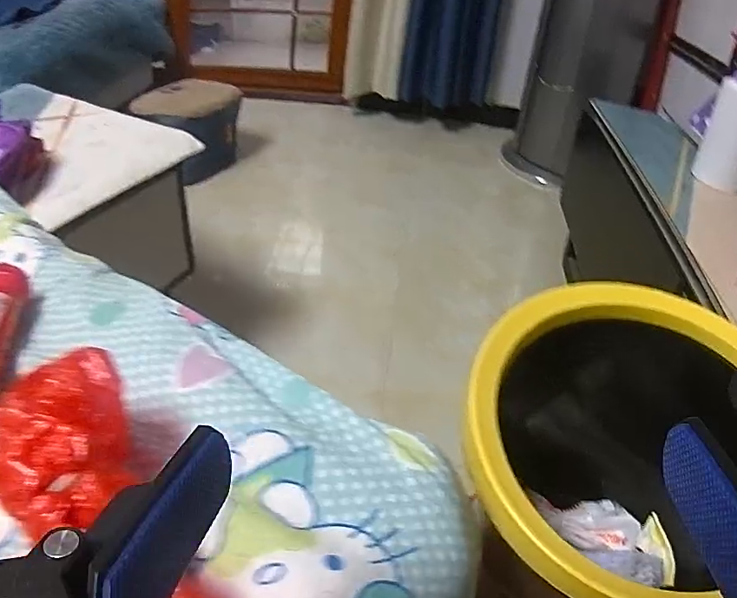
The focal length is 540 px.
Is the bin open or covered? Open at the top.
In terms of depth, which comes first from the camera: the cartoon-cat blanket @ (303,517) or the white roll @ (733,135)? The cartoon-cat blanket.
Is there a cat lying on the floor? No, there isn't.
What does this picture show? A gripper's view of a room with a tiled floor, a cartoon-patterned cloth surface, a bin and several pieces of furniture.
